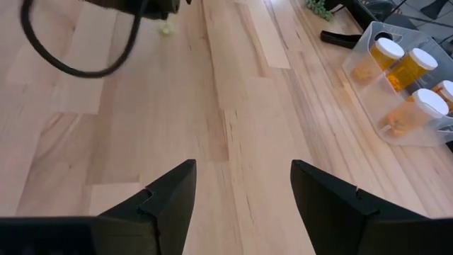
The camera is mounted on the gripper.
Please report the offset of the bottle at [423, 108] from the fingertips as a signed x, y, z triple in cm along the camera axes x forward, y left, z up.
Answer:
[18.8, -24.8, 4.5]
